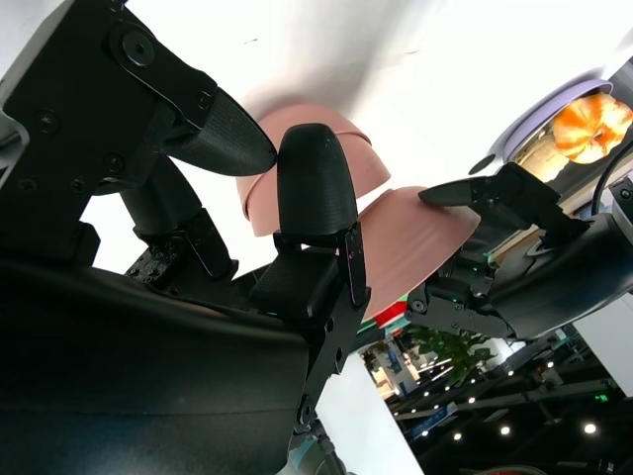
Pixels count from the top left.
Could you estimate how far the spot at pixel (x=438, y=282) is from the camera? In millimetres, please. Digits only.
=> 284
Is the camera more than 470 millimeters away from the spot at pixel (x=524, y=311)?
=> No
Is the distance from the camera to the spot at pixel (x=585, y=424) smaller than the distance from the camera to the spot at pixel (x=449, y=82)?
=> No
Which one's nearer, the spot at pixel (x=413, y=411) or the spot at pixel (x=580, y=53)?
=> spot at pixel (x=580, y=53)
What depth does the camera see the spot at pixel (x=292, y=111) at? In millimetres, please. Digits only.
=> 303
